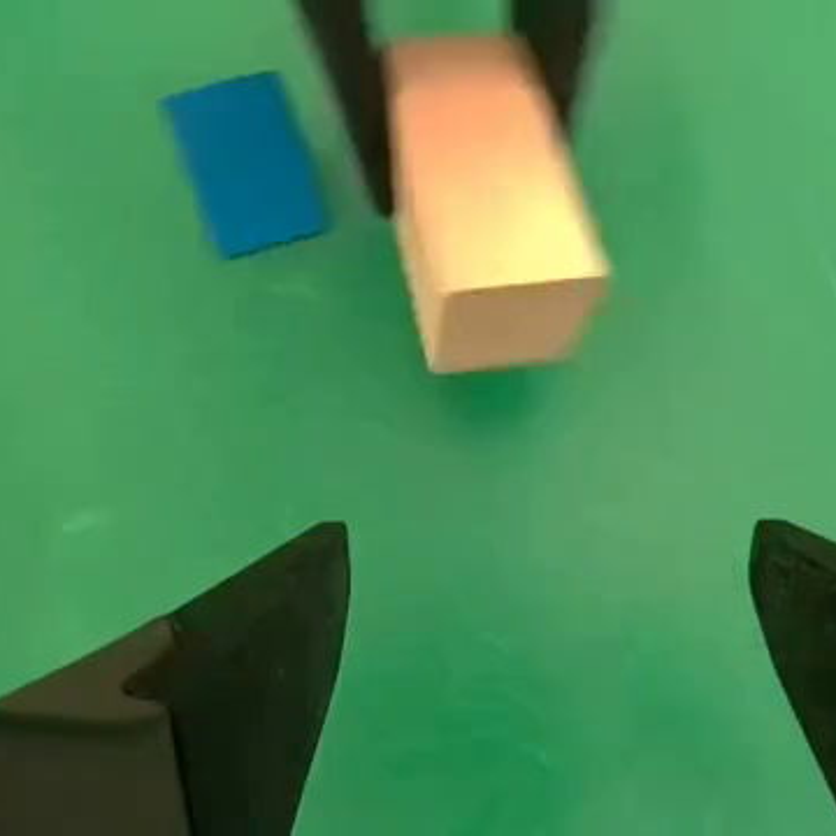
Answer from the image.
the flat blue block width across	3.1 cm.
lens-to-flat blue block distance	19.3 cm.
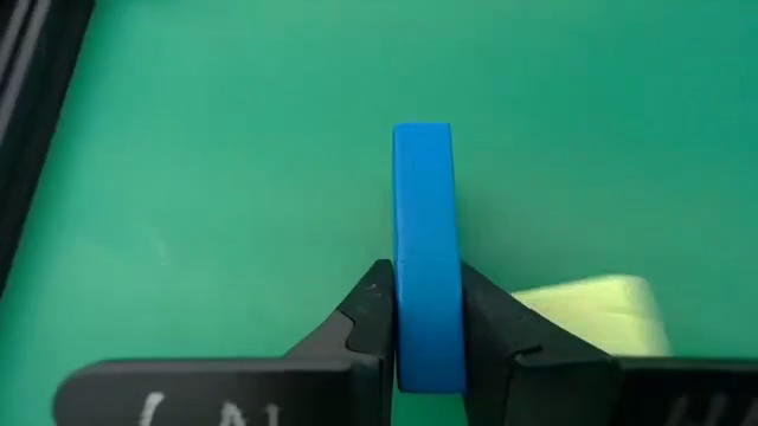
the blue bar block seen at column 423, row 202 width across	1.4 cm.
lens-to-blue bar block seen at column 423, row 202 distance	8.4 cm.
